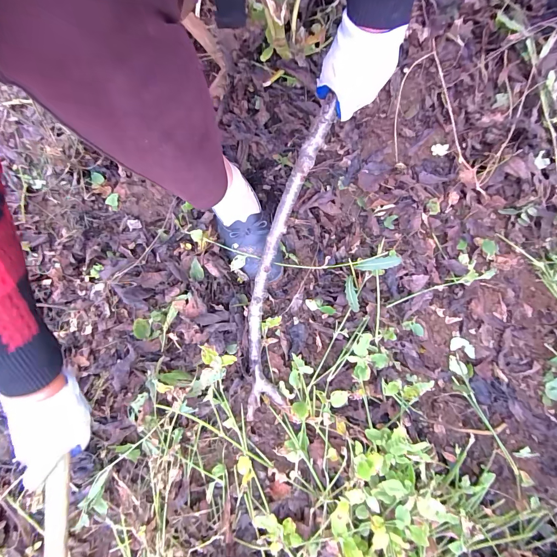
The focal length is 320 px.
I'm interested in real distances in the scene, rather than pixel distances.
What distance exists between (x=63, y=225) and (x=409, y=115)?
698mm

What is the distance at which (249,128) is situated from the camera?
602mm

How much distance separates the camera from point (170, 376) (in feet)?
1.70

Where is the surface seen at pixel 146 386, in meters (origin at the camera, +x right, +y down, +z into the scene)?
(-0.214, 0.174, 0.516)

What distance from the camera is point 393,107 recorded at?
630 millimetres

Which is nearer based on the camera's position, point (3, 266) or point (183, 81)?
point (183, 81)

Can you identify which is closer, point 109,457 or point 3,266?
point 3,266

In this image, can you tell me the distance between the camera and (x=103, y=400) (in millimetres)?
542

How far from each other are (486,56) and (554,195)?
297mm

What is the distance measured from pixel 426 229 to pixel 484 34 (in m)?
0.41

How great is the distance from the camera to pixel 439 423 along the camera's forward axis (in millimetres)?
548

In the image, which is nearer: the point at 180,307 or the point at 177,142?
the point at 177,142

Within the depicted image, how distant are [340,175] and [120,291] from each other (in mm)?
454

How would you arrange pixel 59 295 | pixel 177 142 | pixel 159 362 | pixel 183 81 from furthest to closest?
pixel 59 295 > pixel 159 362 > pixel 177 142 > pixel 183 81

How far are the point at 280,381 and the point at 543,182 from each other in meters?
0.58

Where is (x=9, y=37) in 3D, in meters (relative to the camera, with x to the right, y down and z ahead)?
(-0.145, -0.129, 0.172)

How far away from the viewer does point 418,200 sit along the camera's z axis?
1.970ft

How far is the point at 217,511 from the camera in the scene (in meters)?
0.54

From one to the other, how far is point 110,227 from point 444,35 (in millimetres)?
720

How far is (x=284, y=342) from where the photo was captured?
564mm

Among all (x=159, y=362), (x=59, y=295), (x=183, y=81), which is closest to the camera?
(x=183, y=81)

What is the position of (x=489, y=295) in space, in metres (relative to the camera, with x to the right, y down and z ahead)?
(0.381, 0.030, 0.576)

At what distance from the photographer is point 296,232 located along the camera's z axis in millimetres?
610
